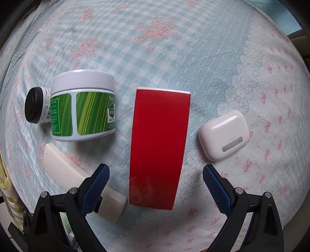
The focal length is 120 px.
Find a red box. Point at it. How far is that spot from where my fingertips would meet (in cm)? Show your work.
Where the fingertips would meet: pixel (156, 165), depth ≈ 12.9 cm
Red box: pixel (158, 149), depth ≈ 8.8 cm
Forward = object depth - fingertip depth = 8.8 - 12.9 = -4.1 cm
Right of the fingertips ≈ 0.2 cm
Down from the fingertips ≈ -2.4 cm
Straight-line distance = √(forward² + right² + down²) = √((-4.1)² + 0.2² + (-2.4)²) = 4.8 cm
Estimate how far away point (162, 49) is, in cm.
11.4
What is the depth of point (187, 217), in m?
0.131
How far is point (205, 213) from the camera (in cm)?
12.7
